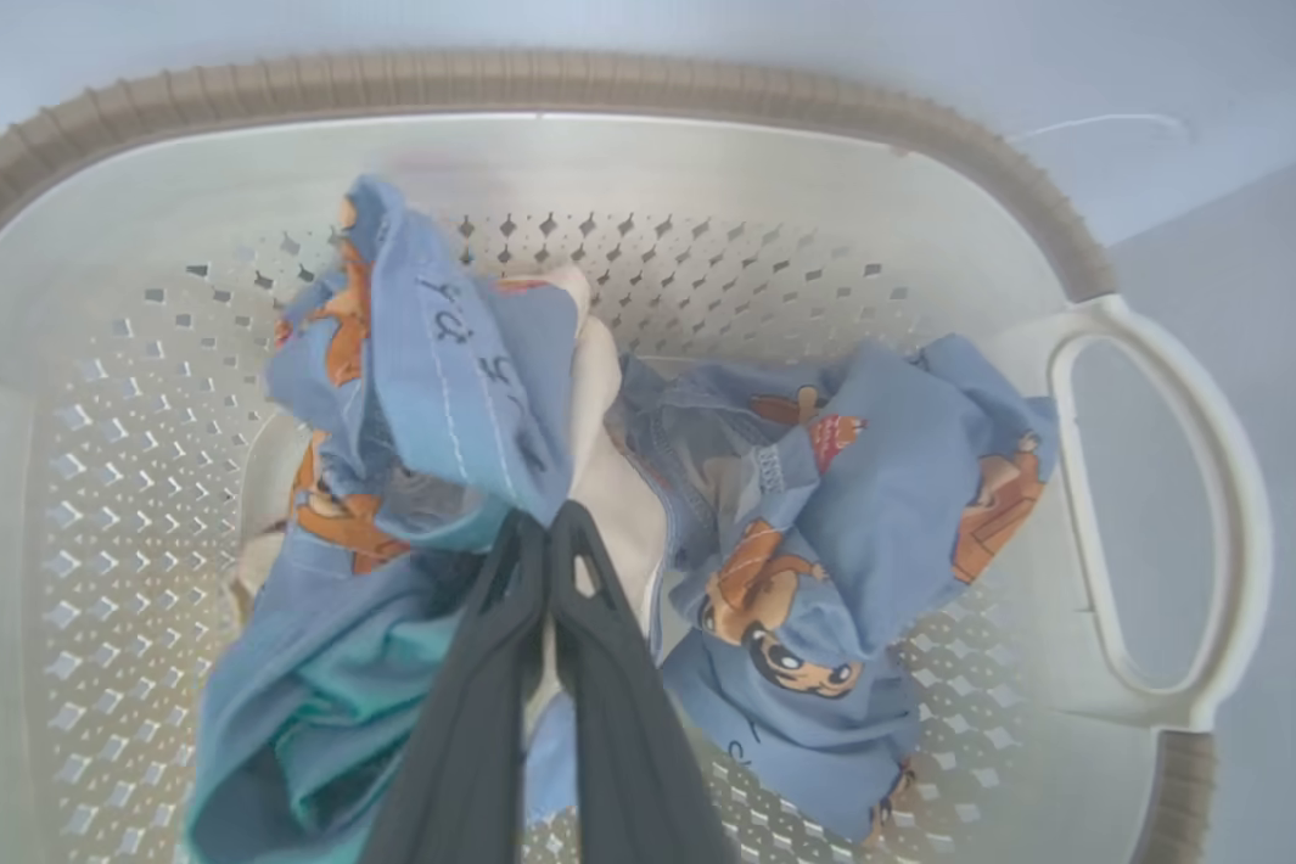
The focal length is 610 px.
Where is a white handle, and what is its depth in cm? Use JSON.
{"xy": [1162, 525], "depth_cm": 14.2}
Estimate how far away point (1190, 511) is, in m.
0.137
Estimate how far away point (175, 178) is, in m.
0.132
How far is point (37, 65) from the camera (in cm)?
11.8
